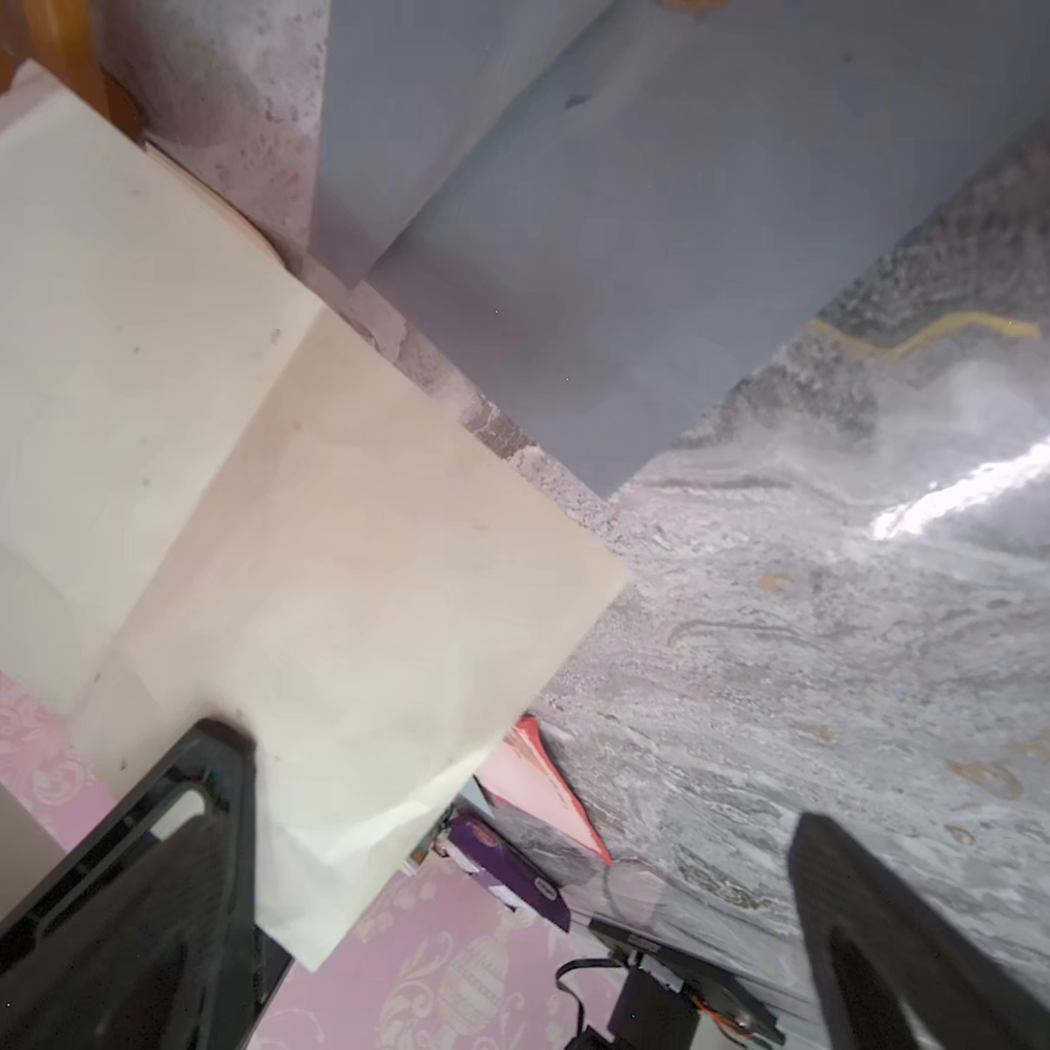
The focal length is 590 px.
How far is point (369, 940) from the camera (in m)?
0.708
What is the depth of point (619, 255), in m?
0.122
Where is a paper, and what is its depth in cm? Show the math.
Location: (206, 473)
Endpoints: (19, 683), (344, 322)
Span in the image = √((344 − 19)² + (683 − 322)²) = 486 px
True span ≈ 13.0 cm
Depth = focal length × true span / span in the image = 590 × 13.0 / 486 = 15.8 cm
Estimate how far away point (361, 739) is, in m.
0.139
